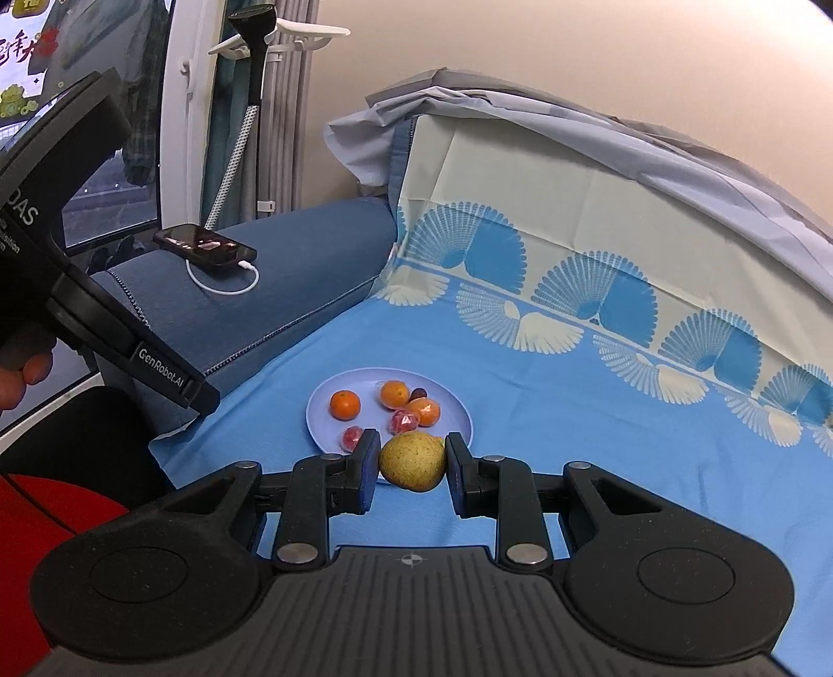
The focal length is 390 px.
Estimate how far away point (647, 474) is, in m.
0.437
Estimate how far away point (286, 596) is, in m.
0.046
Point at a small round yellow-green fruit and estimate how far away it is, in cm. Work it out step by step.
Location: (412, 459)
Endpoints: (405, 488), (421, 431)
Apparent size = sqrt((421 - 405)^2 + (488 - 431)^2) = 59 px
Actual size: about 2.1 cm
Distance = focal length * actual size / apparent size = 390 * 2.1 / 59 = 13.9 cm
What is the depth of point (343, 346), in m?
0.609
